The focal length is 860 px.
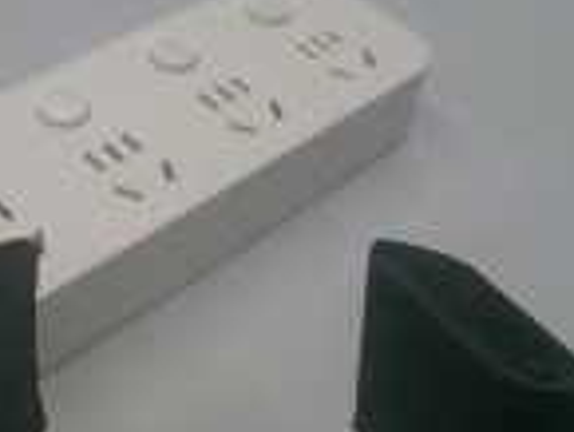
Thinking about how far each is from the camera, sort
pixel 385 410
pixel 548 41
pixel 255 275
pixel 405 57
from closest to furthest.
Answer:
1. pixel 385 410
2. pixel 255 275
3. pixel 405 57
4. pixel 548 41

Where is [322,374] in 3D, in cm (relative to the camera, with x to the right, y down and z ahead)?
(0.9, 4.2, 23.2)

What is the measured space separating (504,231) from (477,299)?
0.646ft

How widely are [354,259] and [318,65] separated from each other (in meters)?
0.060

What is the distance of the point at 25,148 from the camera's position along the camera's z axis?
0.724 feet

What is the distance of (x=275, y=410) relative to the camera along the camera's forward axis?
8.71 inches

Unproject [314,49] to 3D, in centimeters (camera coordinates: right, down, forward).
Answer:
(0.7, -5.1, 27.7)

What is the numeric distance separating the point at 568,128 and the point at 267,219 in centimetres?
12.7

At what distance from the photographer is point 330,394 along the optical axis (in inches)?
8.99

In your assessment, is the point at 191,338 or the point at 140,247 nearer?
the point at 140,247

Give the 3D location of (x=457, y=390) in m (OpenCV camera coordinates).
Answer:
(0.016, 0.017, 0.086)

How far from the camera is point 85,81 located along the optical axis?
9.64 inches

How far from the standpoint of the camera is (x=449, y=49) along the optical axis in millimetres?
348

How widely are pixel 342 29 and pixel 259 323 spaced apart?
0.105 meters

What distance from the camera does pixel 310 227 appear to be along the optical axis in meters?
0.269

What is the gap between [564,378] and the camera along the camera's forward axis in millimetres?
79

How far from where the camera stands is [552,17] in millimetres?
377

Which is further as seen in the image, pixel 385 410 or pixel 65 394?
pixel 65 394

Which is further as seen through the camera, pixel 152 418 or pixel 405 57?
pixel 405 57

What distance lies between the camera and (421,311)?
0.092 m

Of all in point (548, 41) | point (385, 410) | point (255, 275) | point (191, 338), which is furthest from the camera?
point (548, 41)

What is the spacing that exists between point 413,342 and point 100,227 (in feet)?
0.419

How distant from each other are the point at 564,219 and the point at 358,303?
0.081 m
